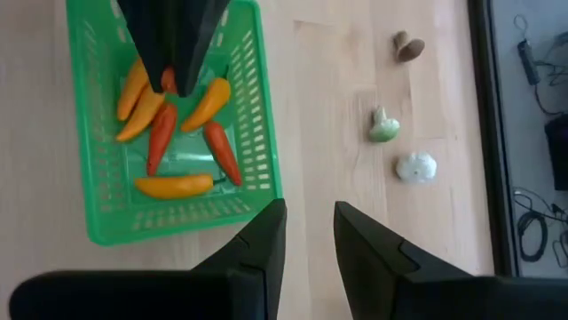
(1) Say the robot moves its gripper 39 centimeters forward in the direction it's pointing. Would the fingertips end up past where they'd be level with the brown-capped toy mushroom?
Solution: yes
(2) Are the fingertips left or right of the brown-capped toy mushroom from this viewpoint?
Solution: left
(3) In relation to the green basket at pixel (129, 217), is the brown-capped toy mushroom right or left in the image?
Solution: right
